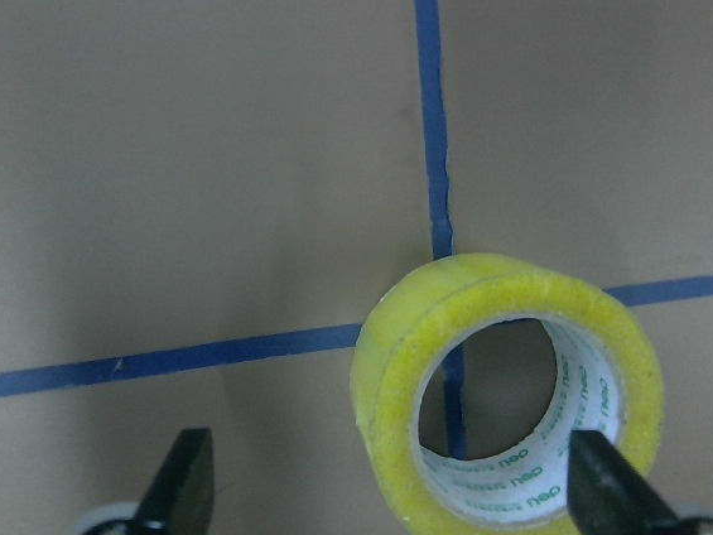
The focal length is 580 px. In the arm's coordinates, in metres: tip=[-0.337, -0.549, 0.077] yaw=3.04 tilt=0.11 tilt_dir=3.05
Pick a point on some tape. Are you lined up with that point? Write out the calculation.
Tape: pixel (607, 390)
Spot straight below the gripper: (359, 380)
Error right in the picture ≈ 0.091 m
Error up in the picture ≈ -0.007 m
Picture right, in the arm's axes = (cos(yaw), sin(yaw)) = (cos(3.04), sin(3.04)) = (-0.995, 0.101)
Picture up, in the arm's axes = (-sin(yaw), cos(yaw)) = (-0.101, -0.995)
Move = error right × picture right + error up × picture up = 0.091 × (-0.995, 0.101) + (-0.007) × (-0.101, -0.995) = (-0.090, 0.016) m
Goal = tip + move = (-0.337, -0.549) + (-0.090, 0.016) = (-0.427, -0.533) m
Distance to move = √((-0.090)² + 0.016²) = 0.091 m
Lined up (within 0.02 m)? 0.091 ≥ 0.02, so no
